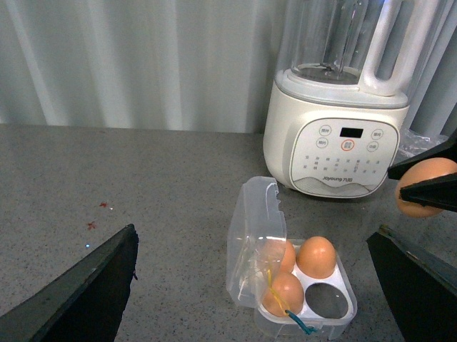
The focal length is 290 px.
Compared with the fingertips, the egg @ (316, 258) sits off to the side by 3 inches right.
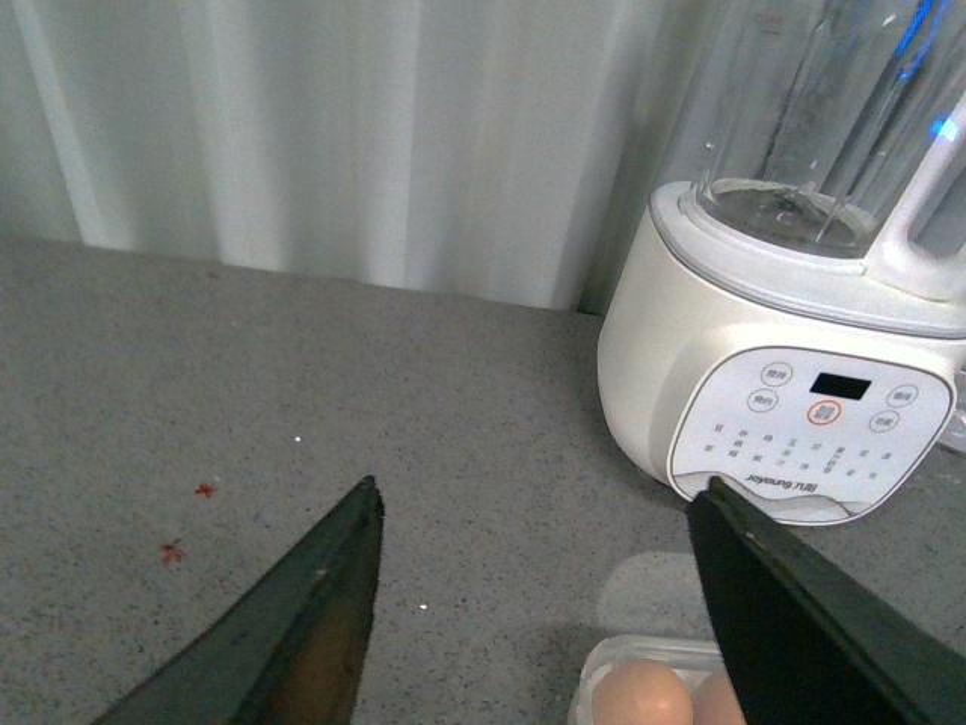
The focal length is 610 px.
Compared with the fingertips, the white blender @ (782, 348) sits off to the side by 6 inches right.
